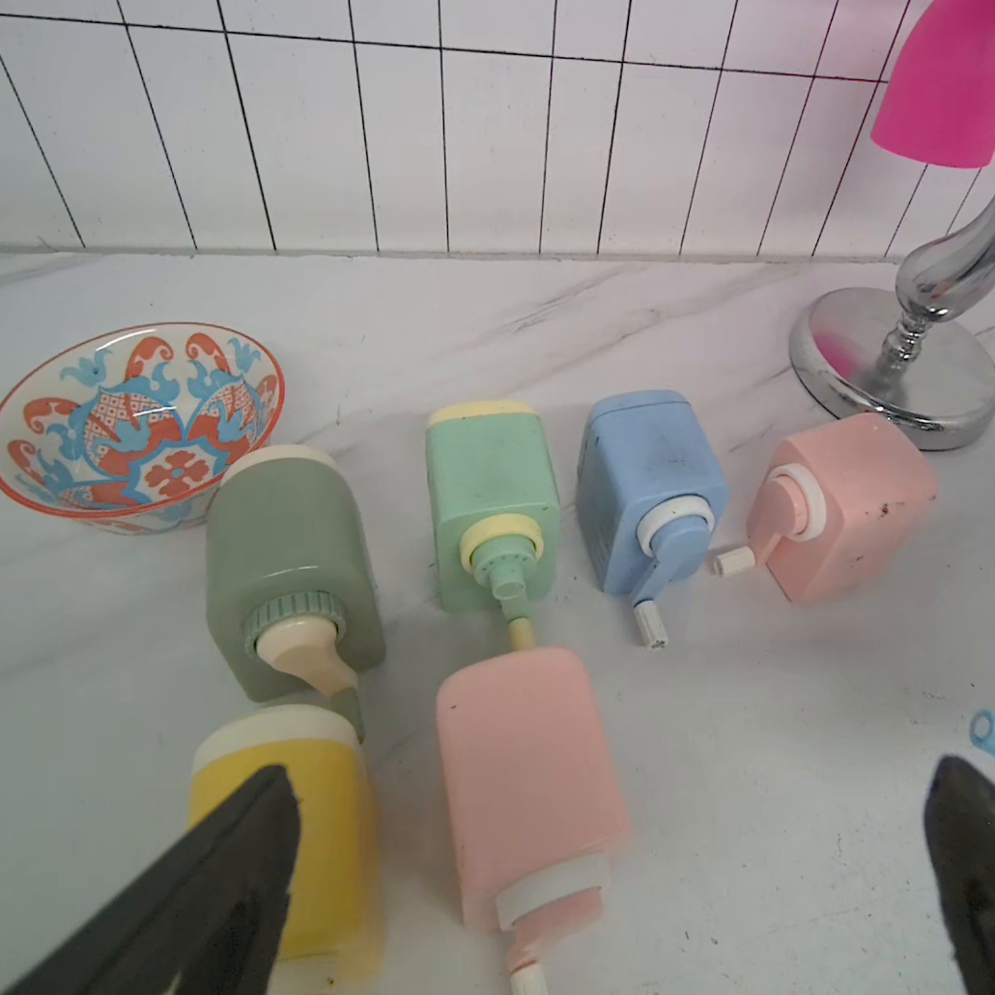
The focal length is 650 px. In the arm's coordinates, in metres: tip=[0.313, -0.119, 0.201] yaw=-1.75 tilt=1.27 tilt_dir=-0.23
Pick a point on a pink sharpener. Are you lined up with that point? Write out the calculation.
Pink sharpener: at (529, 772)
Where the gripper would land if lowered straight down: (517, 951)
Error right in the picture: about -0.001 m
Error up in the picture: about 0.038 m
Picture right, in the arm's axes = (cos(yaw), sin(yaw)) = (cos(-1.75), sin(-1.75)) = (-0.178, -0.984)
Picture up, in the arm's axes = (-sin(yaw), cos(yaw)) = (0.984, -0.178)
Move = error right * picture right + error up * picture up = -0.001 * (-0.178, -0.984) + 0.038 * (0.984, -0.178) = (0.038, -0.006) m
Goal = tip + move = (0.313, -0.119) + (0.038, -0.006) = (0.351, -0.125) m
Distance to move = sqrt(0.038^2 + (-0.006)^2) = 0.038 m
Lined up (within 0.02 m)? 0.038 >= 0.02, so no
